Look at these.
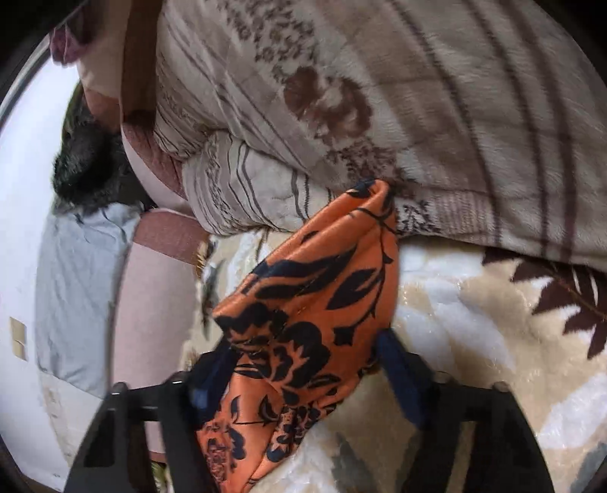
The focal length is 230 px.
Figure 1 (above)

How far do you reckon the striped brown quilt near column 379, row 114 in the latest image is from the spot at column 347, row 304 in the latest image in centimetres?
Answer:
~9.3 cm.
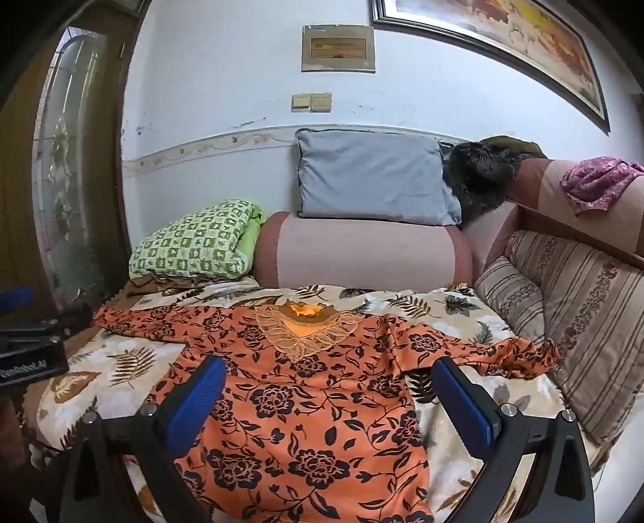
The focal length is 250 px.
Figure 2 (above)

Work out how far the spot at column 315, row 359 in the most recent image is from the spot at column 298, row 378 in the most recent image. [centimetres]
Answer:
~6.7 cm.
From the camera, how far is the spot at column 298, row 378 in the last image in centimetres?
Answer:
~43.9 cm.
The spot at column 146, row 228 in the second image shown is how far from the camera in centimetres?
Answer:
~110.7 cm.
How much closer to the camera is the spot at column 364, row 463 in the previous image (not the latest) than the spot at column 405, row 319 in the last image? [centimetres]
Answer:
46.3 cm.
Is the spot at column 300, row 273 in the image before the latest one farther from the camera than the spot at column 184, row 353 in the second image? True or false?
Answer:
False.
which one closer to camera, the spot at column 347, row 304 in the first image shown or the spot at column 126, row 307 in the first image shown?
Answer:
The spot at column 347, row 304 in the first image shown.
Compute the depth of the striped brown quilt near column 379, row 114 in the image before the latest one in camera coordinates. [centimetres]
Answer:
~8.9 cm.
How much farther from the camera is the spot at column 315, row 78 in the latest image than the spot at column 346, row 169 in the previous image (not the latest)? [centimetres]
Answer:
66.6 cm.
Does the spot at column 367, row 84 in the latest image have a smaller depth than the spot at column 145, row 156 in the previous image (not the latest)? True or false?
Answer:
False.
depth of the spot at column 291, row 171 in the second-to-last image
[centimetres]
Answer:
~21.0 cm.
